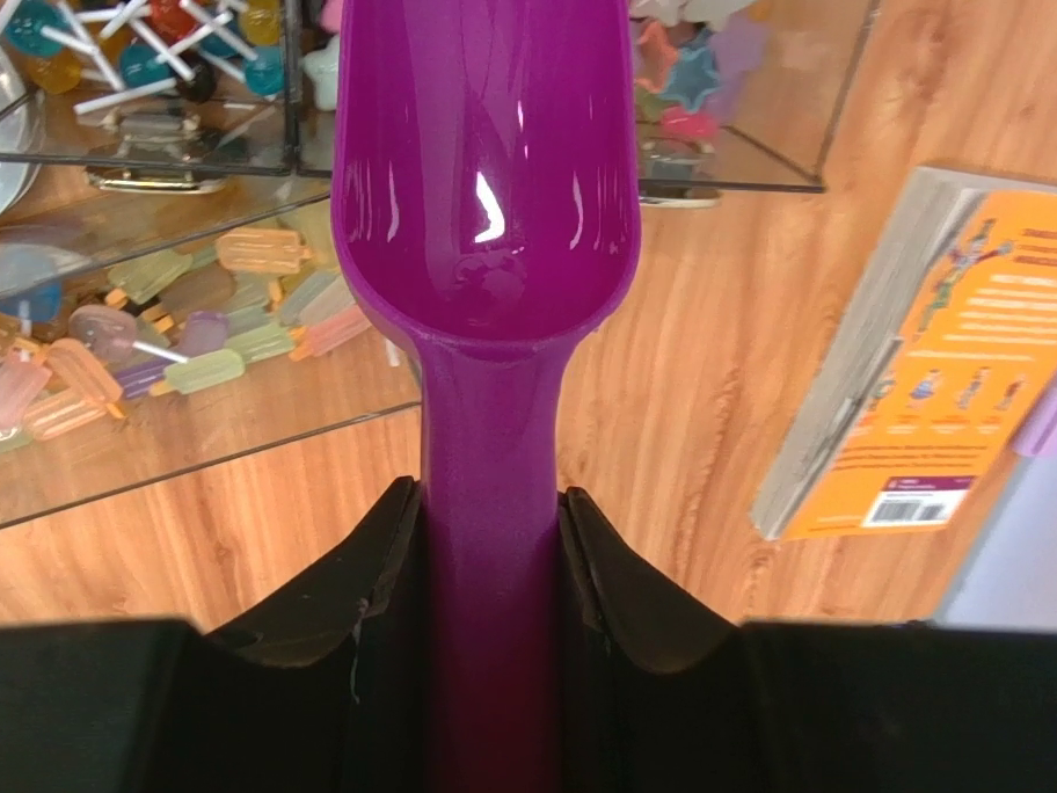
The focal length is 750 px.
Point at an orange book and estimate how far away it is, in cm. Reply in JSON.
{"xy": [966, 349], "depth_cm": 35.1}
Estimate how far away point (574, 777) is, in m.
0.096
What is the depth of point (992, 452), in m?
0.404
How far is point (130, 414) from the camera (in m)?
0.303
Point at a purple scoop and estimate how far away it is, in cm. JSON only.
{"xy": [488, 157], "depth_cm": 11.5}
